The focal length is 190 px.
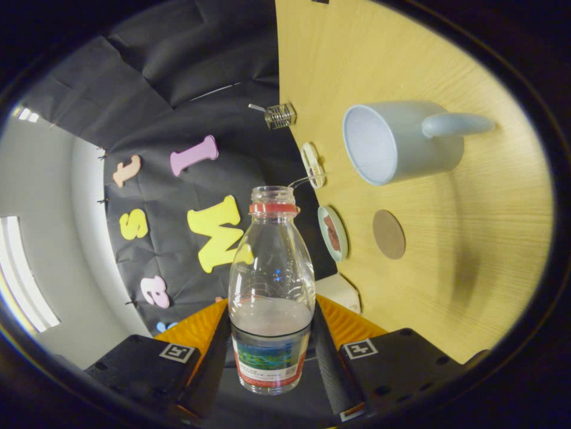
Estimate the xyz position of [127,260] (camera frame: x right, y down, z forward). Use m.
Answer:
(-1.018, 0.336, 0.925)

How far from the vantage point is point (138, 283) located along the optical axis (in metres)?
0.912

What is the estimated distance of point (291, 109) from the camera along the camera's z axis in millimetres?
609

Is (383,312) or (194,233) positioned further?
(194,233)

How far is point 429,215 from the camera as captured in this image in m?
0.207

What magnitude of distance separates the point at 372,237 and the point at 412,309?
0.210 m

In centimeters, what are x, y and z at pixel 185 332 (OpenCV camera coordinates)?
(-5.2, 7.2, 7.6)

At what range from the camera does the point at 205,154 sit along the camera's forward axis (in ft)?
2.944

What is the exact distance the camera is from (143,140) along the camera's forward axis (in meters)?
0.934

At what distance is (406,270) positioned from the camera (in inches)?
11.47

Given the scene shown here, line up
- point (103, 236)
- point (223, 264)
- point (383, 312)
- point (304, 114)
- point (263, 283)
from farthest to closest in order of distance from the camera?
point (103, 236)
point (223, 264)
point (304, 114)
point (383, 312)
point (263, 283)

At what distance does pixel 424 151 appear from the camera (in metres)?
0.119

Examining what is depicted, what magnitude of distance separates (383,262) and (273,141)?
769 millimetres

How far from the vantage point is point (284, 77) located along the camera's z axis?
51.2 centimetres

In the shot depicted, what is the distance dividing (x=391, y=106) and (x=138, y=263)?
4.407ft

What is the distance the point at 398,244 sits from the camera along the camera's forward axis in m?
0.304

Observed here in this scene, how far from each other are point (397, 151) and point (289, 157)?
2.605 ft

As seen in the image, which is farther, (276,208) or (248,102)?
(248,102)

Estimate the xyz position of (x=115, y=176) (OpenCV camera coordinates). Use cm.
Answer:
(-118.2, -33.3, 95.4)

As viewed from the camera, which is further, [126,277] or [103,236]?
[103,236]

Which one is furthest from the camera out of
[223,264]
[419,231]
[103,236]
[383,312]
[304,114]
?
[103,236]

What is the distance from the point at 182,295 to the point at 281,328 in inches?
42.20

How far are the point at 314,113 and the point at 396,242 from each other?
41.4 cm
